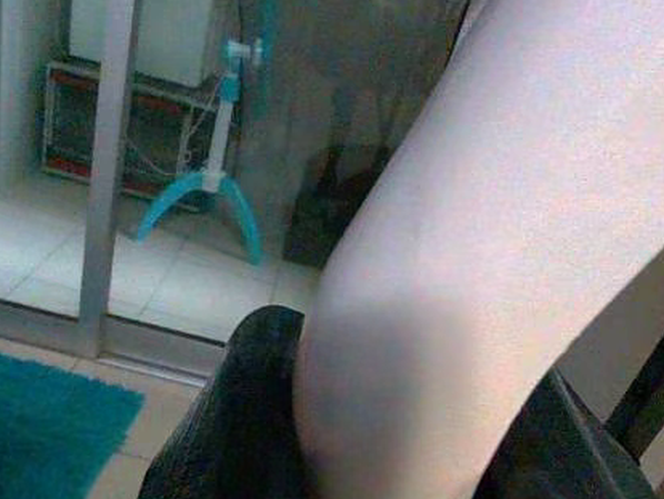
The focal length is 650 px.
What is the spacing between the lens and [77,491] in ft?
2.677

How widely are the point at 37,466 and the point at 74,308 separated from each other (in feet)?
0.981

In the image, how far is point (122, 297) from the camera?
104.2 cm

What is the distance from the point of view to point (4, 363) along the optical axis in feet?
3.150

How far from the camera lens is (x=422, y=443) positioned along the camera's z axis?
5.8 centimetres

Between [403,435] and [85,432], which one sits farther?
[85,432]

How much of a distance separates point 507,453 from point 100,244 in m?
0.957

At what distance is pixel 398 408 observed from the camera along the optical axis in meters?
0.058

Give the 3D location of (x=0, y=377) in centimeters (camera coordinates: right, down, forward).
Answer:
(-48.5, 18.9, 93.6)

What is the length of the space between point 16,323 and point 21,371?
0.083m

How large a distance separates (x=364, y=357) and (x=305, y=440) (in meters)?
0.012

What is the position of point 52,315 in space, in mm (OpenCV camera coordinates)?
(-431, 103, 991)

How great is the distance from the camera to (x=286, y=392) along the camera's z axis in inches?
2.54

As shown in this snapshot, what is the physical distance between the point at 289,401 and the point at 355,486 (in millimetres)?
10

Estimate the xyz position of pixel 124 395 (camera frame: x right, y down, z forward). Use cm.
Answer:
(-31.1, 22.0, 96.1)

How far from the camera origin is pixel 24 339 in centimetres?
100.3

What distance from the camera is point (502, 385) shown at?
0.187 feet

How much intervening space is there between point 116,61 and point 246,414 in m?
0.869

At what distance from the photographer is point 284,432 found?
6.0 cm

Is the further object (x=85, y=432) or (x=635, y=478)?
(x=85, y=432)

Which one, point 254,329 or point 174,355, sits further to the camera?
point 174,355
